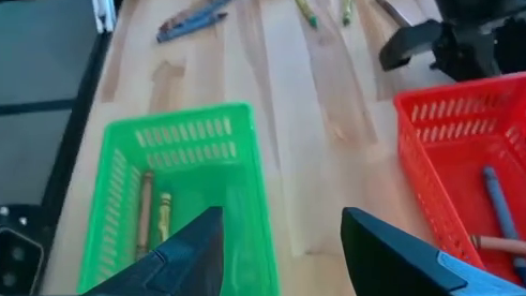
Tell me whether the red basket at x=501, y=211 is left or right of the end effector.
right
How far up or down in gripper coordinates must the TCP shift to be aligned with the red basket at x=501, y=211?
Move the gripper 6 cm down.
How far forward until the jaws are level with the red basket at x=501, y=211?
Roughly 12 cm ahead of the tips.
